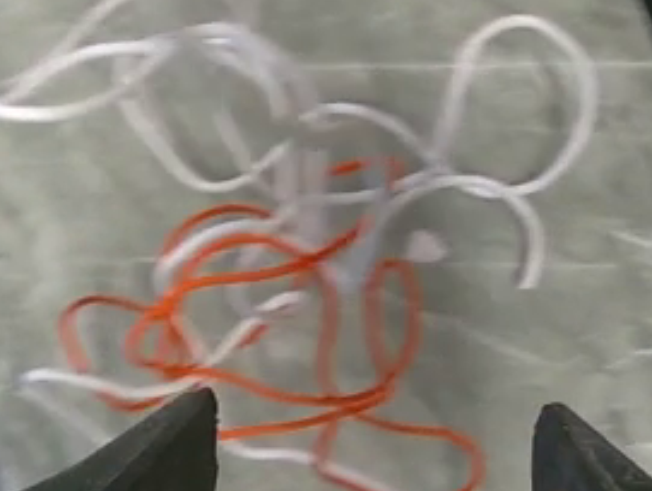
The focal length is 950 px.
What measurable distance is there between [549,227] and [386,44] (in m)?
0.065

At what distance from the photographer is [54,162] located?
10.76 inches

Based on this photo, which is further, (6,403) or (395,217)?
(6,403)

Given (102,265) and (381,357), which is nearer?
(381,357)

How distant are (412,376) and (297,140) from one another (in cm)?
7.0

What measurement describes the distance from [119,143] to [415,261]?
0.089 metres

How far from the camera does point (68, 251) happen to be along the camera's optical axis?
10.62 inches

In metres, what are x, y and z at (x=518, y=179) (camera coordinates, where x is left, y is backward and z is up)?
(-0.049, -0.239, 0.017)

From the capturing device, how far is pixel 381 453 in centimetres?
24.2

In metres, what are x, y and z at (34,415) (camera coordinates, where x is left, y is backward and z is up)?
(0.081, -0.268, -0.048)

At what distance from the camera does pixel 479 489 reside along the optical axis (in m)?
0.234

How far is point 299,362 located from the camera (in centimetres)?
25.0

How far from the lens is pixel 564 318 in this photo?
0.233 meters

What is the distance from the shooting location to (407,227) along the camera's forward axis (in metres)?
0.245

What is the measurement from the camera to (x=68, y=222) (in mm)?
270

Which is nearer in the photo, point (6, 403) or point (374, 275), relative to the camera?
point (374, 275)

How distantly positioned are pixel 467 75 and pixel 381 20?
0.091ft

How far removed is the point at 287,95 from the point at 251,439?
0.092m

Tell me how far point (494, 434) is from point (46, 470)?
0.125 m

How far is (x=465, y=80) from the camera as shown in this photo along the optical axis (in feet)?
0.802

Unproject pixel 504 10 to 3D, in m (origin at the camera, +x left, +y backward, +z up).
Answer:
(-0.046, -0.243, 0.060)
